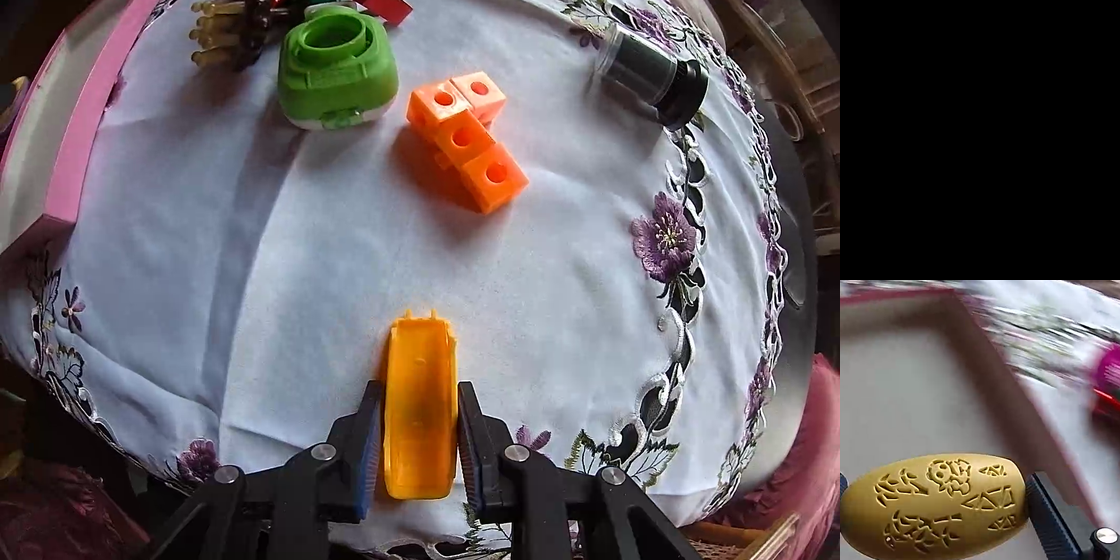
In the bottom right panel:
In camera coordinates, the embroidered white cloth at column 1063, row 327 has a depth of 348 millimetres.
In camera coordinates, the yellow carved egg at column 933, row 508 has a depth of 94 millimetres.
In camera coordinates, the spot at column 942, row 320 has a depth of 264 millimetres.
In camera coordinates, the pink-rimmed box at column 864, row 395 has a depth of 205 millimetres.
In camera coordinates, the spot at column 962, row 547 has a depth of 94 millimetres.
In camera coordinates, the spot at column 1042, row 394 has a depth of 269 millimetres.
